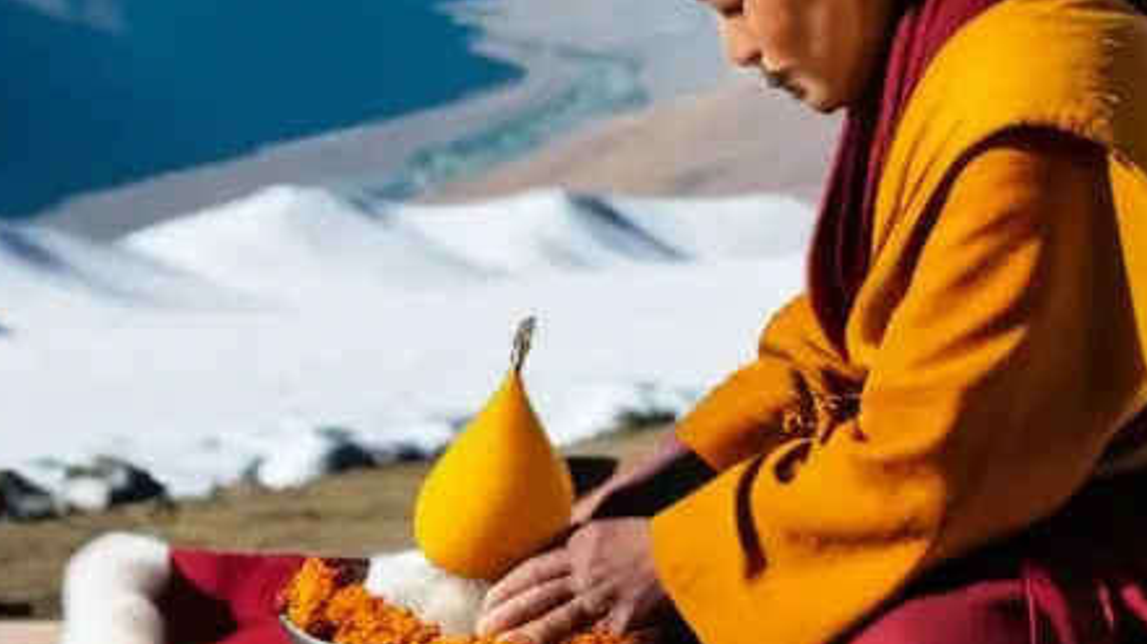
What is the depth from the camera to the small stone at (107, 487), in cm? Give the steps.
Edges: (60, 494), (159, 479)
Physical span parallel to the image plane ≈ 33.8 cm
Apparent span = √((159 - 60)² + (494 - 479)²) = 100 px
Focal length ≈ 2650 px
Distance = focal length · physical span / apparent span = 2650 · 33.8 / 100 = 895.7 cm
